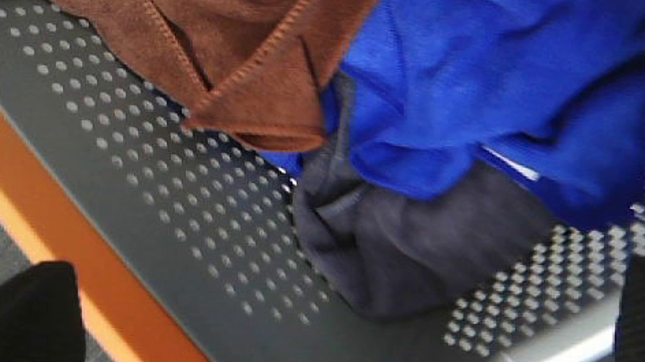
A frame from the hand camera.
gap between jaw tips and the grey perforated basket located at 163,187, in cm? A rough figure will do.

19

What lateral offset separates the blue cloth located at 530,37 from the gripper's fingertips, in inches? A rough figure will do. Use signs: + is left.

-3

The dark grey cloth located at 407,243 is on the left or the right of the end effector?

right

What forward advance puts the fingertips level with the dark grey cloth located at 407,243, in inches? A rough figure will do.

7

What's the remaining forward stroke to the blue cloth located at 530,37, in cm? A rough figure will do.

17

